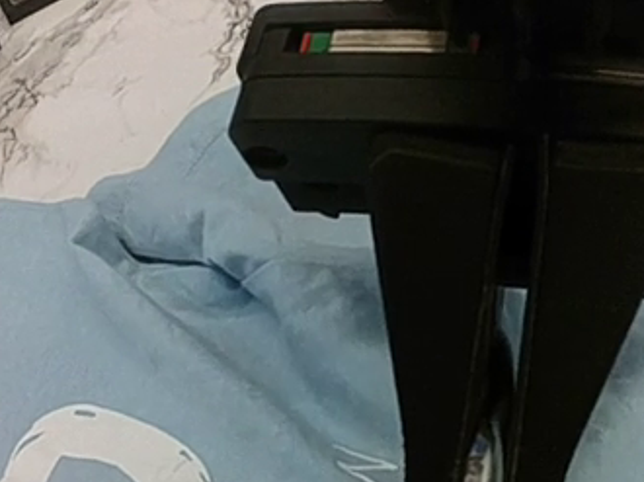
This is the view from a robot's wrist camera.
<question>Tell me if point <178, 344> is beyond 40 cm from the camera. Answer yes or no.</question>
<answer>No</answer>
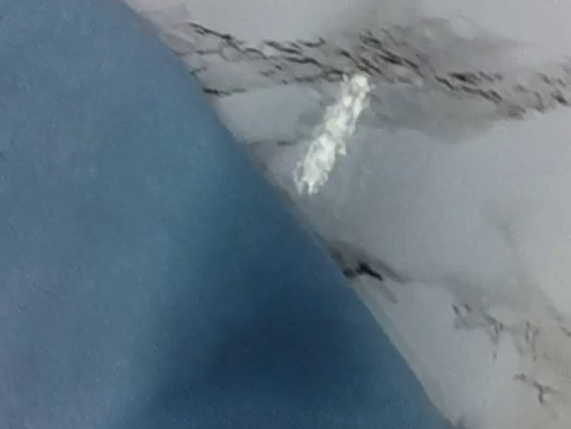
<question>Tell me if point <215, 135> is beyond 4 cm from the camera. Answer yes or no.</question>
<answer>Yes</answer>
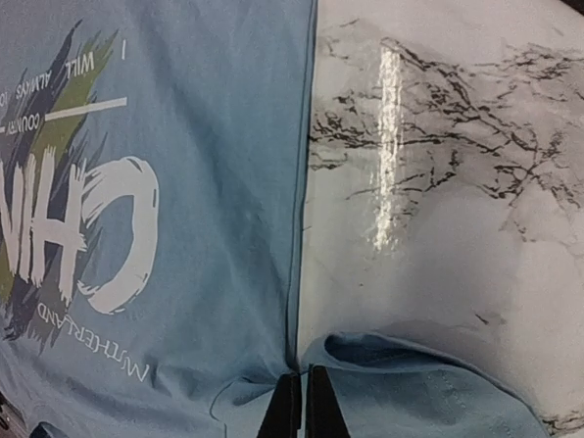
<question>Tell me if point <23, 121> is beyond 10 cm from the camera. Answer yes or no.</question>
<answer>Yes</answer>
